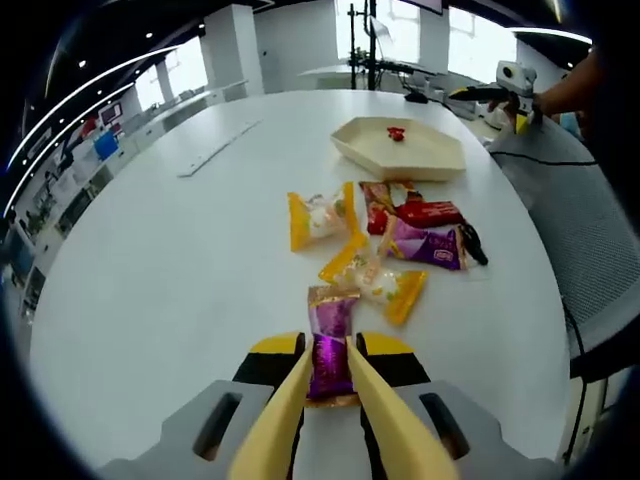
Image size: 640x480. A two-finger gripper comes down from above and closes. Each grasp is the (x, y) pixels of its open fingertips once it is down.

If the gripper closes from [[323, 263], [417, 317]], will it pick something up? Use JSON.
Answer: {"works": true}

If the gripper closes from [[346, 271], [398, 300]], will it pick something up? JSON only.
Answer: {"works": false, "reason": "too_narrow"}

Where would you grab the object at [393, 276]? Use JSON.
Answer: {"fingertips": [[326, 259], [421, 312]]}

